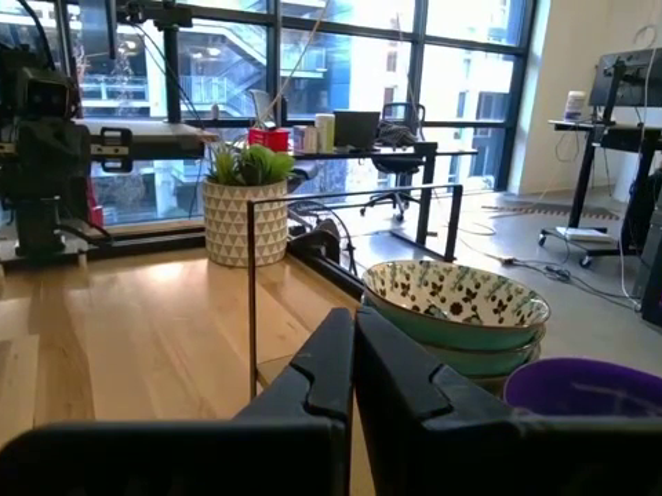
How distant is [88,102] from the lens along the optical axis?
3.007 metres

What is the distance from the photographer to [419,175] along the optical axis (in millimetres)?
3769

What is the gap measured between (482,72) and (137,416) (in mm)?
4929

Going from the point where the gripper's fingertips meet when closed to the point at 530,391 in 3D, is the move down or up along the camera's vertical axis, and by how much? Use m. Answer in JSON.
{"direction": "down", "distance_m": 0.064}

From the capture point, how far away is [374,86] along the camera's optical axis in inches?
159.47

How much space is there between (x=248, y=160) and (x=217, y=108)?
308.9 cm

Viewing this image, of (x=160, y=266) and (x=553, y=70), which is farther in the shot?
(x=553, y=70)

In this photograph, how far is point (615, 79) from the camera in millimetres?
3436

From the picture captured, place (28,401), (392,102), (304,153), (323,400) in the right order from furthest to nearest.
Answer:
(392,102) > (304,153) > (28,401) > (323,400)

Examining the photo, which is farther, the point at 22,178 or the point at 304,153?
the point at 304,153

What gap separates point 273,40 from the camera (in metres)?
3.572

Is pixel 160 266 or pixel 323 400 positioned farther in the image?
pixel 160 266

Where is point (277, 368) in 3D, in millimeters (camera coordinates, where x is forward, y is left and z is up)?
(361, 43, -98)

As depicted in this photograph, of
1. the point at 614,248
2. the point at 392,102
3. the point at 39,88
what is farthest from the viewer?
the point at 392,102

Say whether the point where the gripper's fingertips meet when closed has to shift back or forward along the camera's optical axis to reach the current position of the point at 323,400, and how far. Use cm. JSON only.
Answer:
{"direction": "back", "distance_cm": 4.7}

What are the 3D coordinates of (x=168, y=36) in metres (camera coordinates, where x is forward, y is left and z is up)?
(1.480, 0.548, 0.715)

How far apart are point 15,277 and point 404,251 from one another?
3006 mm

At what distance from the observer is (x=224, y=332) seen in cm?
49.6

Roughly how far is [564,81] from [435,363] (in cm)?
553.0

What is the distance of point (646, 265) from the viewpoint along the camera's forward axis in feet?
8.595

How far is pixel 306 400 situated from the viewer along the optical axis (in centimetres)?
6.2

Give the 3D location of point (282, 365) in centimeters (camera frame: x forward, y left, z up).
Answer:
(36.4, 4.0, -9.7)

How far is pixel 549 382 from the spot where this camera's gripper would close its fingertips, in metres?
0.209

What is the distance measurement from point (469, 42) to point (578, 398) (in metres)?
4.785

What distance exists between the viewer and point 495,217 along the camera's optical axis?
14.437 ft

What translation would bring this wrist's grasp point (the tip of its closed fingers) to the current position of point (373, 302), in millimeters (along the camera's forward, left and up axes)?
(182, -21, -16)

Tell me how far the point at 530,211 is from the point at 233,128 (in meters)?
3.055
